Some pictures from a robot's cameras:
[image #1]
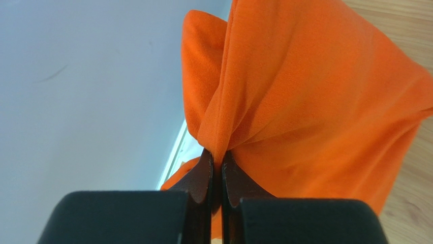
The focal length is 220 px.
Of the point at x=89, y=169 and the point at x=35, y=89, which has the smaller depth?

the point at x=35, y=89

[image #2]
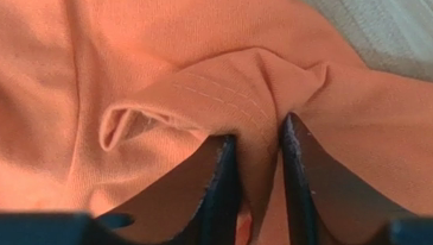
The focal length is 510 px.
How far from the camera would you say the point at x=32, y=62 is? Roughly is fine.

15 cm

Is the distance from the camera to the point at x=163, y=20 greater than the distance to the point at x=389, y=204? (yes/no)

yes

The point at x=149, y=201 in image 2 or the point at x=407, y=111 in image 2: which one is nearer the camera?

the point at x=149, y=201 in image 2

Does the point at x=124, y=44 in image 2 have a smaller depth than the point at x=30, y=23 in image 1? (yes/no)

yes

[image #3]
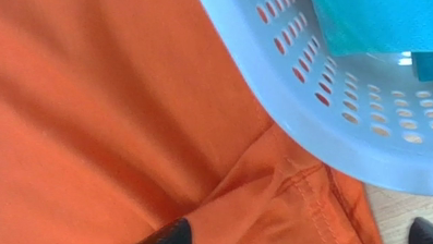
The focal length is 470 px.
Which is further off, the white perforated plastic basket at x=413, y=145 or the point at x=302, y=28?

the point at x=302, y=28

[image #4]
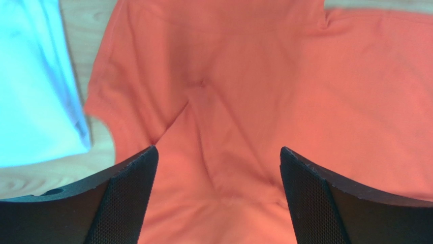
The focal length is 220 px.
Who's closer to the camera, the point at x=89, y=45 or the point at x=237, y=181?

the point at x=89, y=45

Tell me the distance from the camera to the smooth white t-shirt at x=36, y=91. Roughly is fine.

22 cm

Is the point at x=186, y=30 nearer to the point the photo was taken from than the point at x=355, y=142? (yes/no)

yes

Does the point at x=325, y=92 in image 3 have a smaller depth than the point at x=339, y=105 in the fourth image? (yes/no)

yes

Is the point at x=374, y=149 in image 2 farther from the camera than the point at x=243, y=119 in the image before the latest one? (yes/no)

no

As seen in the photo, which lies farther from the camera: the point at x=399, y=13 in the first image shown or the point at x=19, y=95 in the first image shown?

the point at x=399, y=13 in the first image shown

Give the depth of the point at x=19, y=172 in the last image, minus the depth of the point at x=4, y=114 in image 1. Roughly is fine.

4 cm

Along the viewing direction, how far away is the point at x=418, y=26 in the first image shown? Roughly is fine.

24 cm

